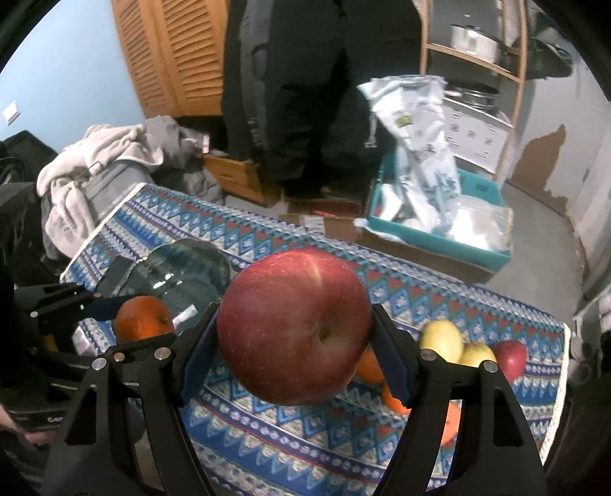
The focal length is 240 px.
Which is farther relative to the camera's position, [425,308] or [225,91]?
[225,91]

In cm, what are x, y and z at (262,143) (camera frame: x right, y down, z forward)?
(-9.2, -28.6, 60.2)

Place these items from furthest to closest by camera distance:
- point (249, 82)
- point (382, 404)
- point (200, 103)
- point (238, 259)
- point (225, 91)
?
point (200, 103)
point (225, 91)
point (249, 82)
point (238, 259)
point (382, 404)

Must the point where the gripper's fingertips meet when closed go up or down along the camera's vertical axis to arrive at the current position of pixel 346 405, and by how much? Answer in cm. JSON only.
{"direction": "down", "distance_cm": 16.8}

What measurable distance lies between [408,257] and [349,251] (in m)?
0.193

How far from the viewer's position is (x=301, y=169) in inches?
23.42

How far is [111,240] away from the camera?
1.559 feet

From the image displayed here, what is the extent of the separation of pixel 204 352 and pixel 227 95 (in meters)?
0.677

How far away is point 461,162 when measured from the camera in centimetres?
52.5

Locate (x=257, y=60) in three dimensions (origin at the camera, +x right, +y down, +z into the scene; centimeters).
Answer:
(-8.7, -43.3, 41.6)

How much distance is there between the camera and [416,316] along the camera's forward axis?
30.3 centimetres

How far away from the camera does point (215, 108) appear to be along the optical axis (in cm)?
69.8

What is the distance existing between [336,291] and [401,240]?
0.416m

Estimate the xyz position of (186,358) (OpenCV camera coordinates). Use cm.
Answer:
(-3.8, 3.9, 7.0)

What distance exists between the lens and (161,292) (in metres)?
0.386

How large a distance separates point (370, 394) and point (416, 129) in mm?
504

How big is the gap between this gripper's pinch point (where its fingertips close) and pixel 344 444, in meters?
0.236

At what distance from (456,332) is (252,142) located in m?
0.659

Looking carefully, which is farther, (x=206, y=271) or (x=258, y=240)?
(x=258, y=240)

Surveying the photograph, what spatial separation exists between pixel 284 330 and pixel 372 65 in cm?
54.2

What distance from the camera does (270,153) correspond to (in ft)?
1.841

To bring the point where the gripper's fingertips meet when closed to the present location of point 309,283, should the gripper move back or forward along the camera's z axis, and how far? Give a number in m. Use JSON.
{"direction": "back", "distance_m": 0.043}

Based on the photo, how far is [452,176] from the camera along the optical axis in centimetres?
48.1

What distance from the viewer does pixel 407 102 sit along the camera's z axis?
1.229 ft

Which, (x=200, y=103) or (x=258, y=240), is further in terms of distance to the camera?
(x=200, y=103)

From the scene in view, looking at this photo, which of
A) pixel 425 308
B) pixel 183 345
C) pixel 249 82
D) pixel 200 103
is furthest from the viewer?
pixel 200 103

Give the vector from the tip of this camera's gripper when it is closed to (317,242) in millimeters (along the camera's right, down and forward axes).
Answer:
(35, -44, 252)
